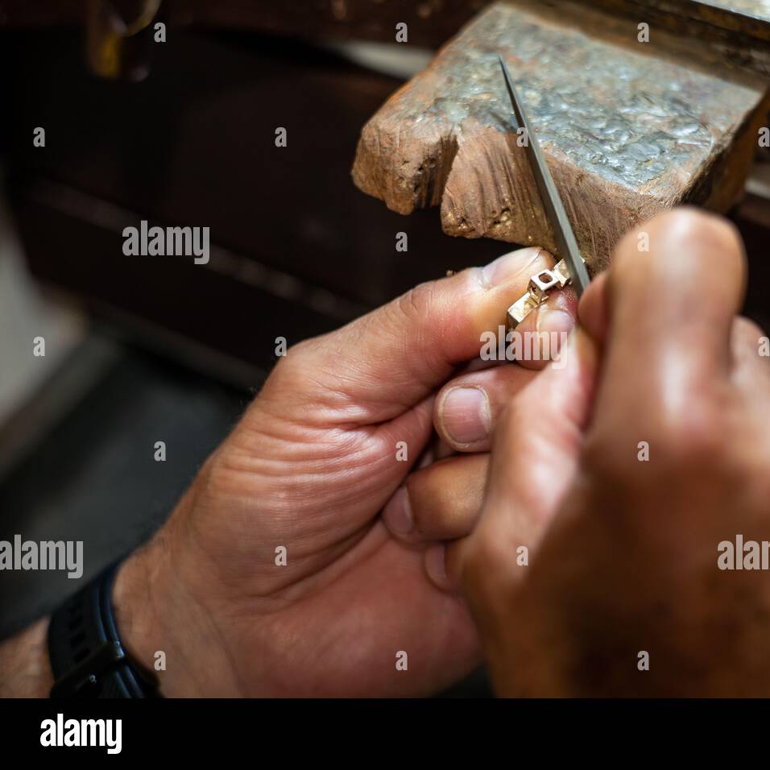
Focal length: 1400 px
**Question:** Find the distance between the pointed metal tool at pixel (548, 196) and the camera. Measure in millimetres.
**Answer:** 373 millimetres

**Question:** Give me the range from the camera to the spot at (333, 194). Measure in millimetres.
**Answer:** 540 millimetres

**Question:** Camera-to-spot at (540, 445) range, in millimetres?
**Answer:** 307 millimetres

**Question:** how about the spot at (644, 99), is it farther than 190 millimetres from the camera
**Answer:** Yes

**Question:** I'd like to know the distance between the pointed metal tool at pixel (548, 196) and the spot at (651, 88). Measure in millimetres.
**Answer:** 58 millimetres

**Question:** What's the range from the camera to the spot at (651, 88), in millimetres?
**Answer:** 408 millimetres

